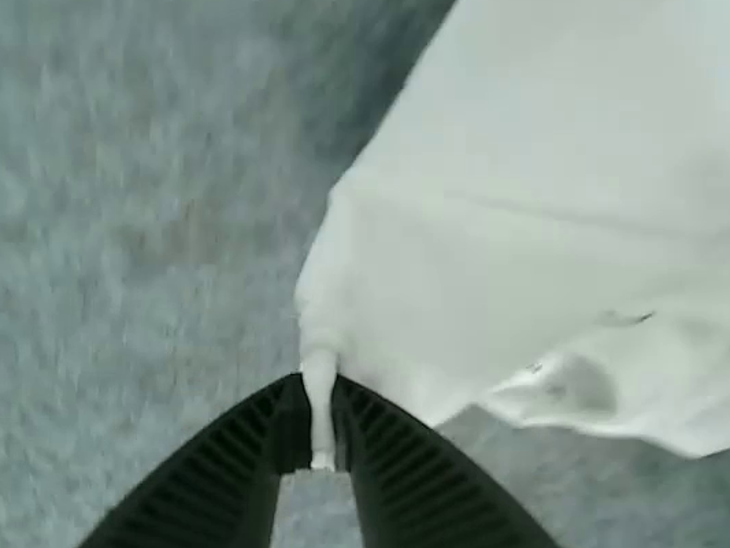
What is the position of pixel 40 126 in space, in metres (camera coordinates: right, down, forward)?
(-0.101, -0.046, 0.192)

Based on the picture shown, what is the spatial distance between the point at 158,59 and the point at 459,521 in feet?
0.515

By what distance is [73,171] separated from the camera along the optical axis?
0.635 ft

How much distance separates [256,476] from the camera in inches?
3.93

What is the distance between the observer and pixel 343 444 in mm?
117

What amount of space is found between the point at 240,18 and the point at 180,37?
0.062 feet

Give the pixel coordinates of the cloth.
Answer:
(575,204)

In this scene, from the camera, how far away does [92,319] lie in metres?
0.203

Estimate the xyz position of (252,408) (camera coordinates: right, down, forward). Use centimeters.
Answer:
(-2.1, 2.5, 11.6)

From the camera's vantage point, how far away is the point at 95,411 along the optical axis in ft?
0.693

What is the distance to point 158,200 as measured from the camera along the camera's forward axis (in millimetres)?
193

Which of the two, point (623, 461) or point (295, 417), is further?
point (623, 461)

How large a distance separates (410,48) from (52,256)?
13.0 centimetres

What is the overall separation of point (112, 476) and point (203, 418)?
1.66 inches

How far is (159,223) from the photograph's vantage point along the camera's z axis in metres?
0.194

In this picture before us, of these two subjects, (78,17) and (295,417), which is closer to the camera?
(295,417)

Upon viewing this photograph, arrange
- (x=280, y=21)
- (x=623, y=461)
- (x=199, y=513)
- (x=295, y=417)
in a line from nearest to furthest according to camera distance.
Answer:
(x=199, y=513) < (x=295, y=417) < (x=280, y=21) < (x=623, y=461)

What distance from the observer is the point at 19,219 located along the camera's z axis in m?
0.199
